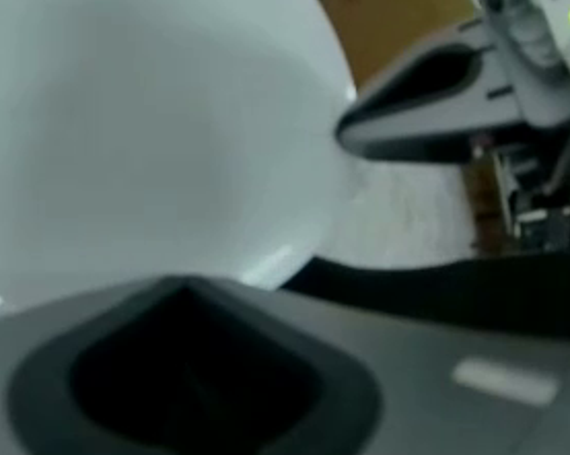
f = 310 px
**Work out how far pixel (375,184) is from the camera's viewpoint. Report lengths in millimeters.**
1505

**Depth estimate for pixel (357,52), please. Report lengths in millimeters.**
551

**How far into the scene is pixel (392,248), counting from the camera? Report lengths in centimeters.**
158.3

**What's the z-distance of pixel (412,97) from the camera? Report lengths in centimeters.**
18.4

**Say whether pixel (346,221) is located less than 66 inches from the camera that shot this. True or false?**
True.

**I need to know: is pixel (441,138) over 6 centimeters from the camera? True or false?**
True.

